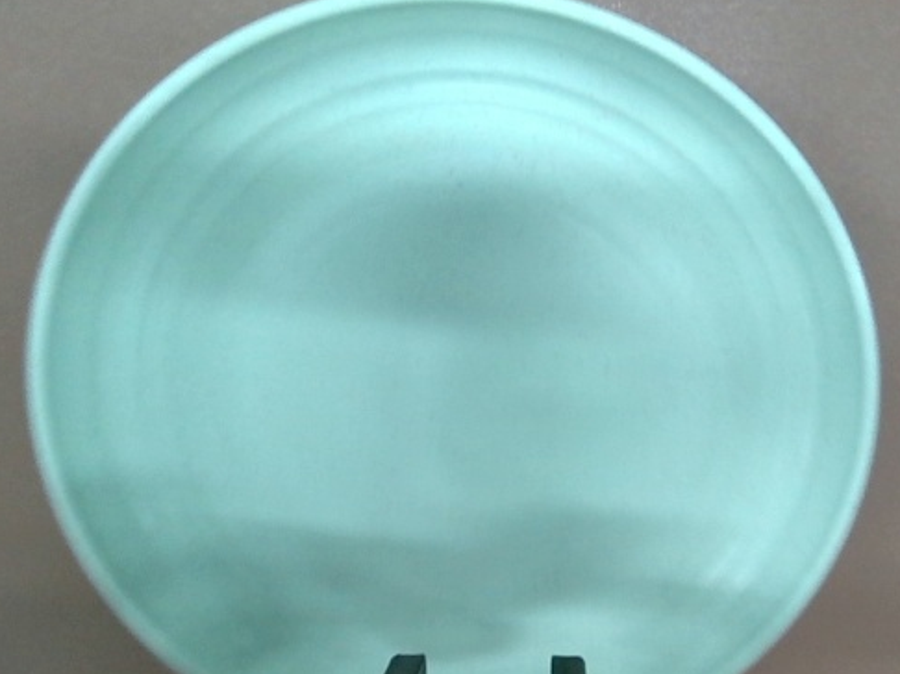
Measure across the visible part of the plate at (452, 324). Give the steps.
Real size ~ 19.2 cm
Opposite edges: (28, 364), (874, 350)
Apparent size = sqrt((874 - 28)**2 + (364 - 350)**2) = 846 px
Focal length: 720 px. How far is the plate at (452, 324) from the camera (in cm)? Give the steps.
Distance from the camera = focal length * real size / apparent size = 720 * 19.2 / 846 = 16.3 cm
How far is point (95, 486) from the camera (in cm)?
17.6
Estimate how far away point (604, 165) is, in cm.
16.7
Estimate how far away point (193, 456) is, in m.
0.186
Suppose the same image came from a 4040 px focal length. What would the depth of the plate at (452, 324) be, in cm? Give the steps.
Distance from the camera = focal length * real size / apparent size = 4040 * 19.2 / 846 = 91.7 cm
